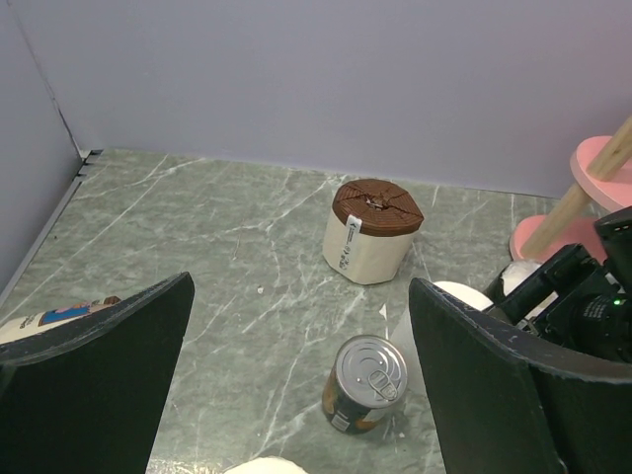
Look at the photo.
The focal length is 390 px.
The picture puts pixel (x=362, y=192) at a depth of 534mm.
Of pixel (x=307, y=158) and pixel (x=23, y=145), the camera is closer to pixel (x=23, y=145).
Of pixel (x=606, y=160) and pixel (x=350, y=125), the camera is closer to pixel (x=606, y=160).
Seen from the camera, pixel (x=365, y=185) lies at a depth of 546mm.
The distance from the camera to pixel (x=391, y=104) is 622mm.
